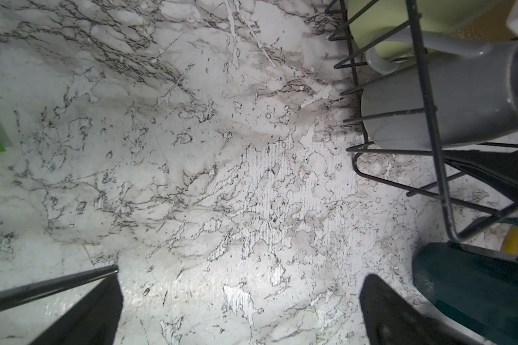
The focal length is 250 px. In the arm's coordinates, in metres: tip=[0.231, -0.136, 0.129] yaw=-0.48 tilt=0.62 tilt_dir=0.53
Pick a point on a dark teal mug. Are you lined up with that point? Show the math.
Dark teal mug: pixel (516, 299)
Where the gripper would land, going straight down: (183, 219)
Gap right in the image ~ 0.265 m
Gap up in the image ~ -0.063 m
Image right, in the arm's axes = (cos(yaw), sin(yaw)) = (cos(-0.48), sin(-0.48)) = (0.887, -0.462)
Image up, in the arm's axes = (-sin(yaw), cos(yaw)) = (0.462, 0.887)
Move = gap right * image right + gap up * image up = 0.265 * (0.887, -0.462) + (-0.063) * (0.462, 0.887) = (0.206, -0.178) m
Goal = tip + move = (0.231, -0.136) + (0.206, -0.178) = (0.437, -0.314) m
Distance to move = sqrt(0.206**2 + (-0.178)**2) = 0.272 m
Lined up (within 0.02 m)? 0.272 >= 0.02, so no
